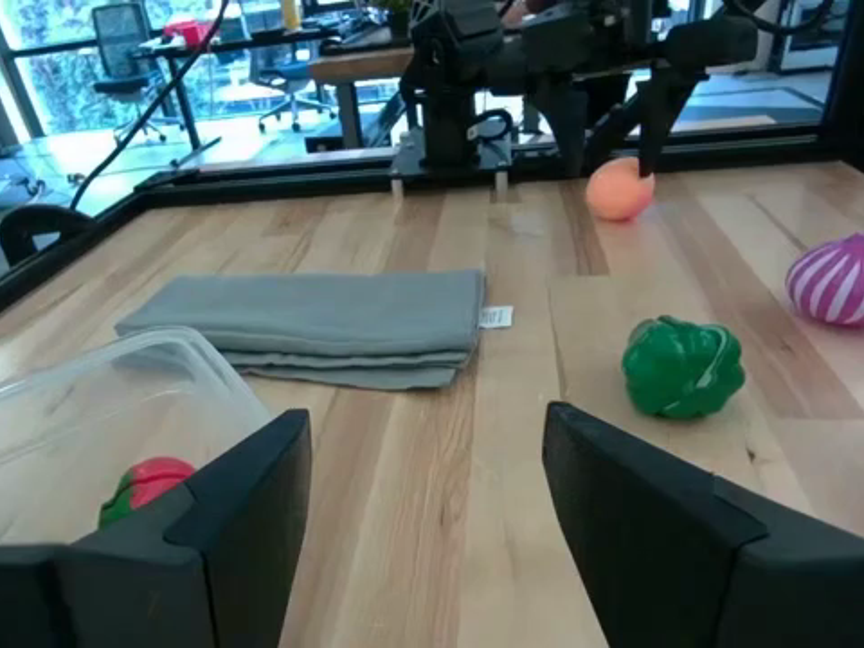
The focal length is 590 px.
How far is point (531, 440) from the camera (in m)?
0.28
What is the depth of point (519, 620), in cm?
20.6
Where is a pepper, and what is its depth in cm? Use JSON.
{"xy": [681, 357], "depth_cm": 26.5}
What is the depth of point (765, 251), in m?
0.41
